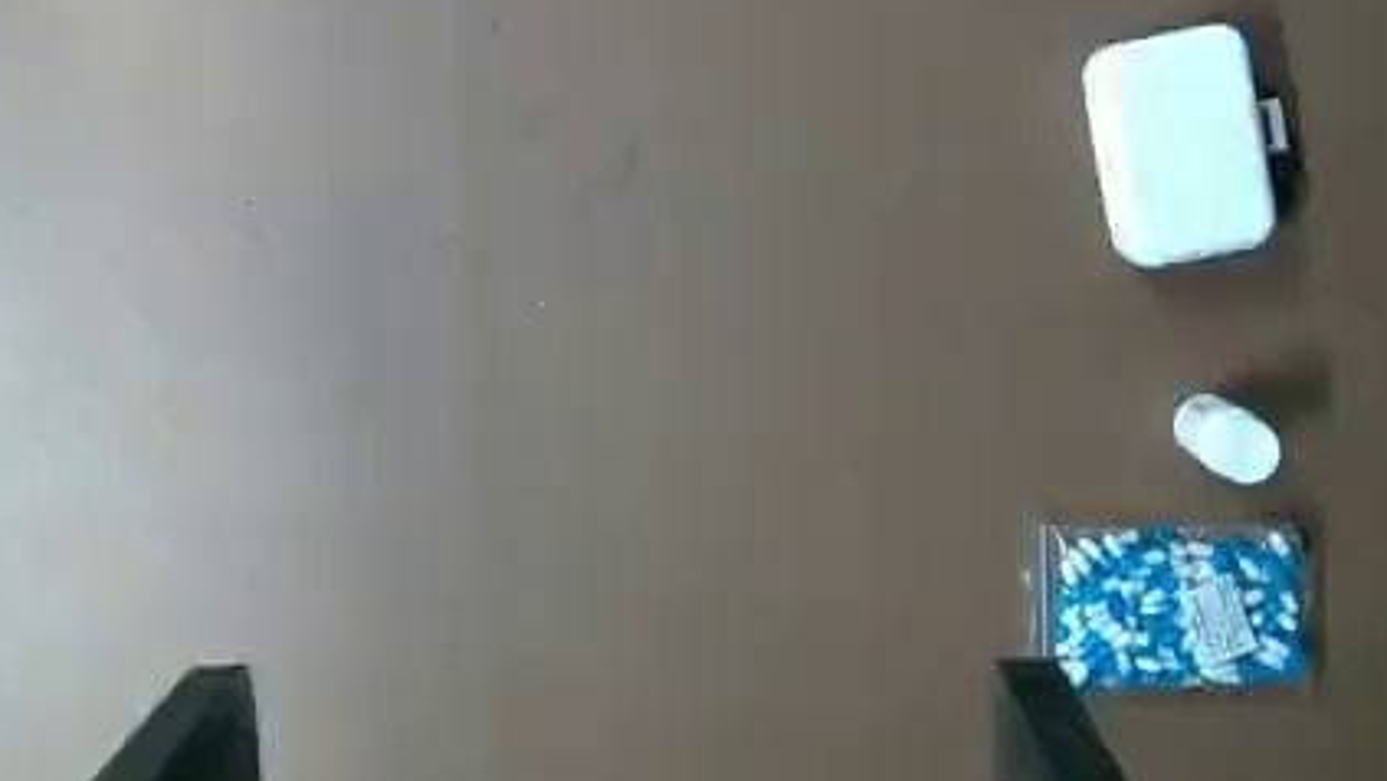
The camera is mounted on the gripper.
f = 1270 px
Query: Where should a robot be, left or right of the blue packet at (1149, 608), to push it away from the side edge of the picture it's nearest?
Result: right
Query: To put the blue packet at (1149, 608) dead centre, is aiming the camera a bit more to the left the correct fix?
Result: no
